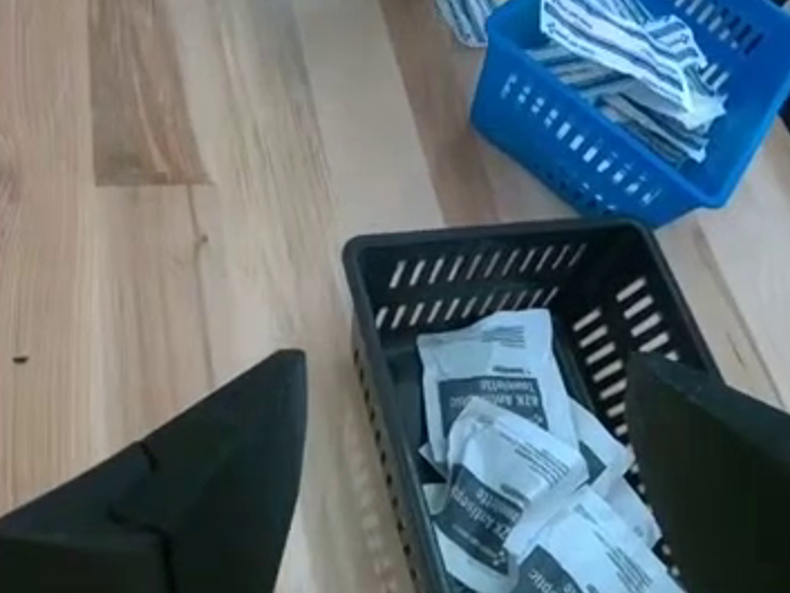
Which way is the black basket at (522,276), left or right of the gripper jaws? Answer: Right
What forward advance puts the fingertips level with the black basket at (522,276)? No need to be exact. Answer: 0.14 m
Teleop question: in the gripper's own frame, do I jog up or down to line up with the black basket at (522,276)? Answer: Down
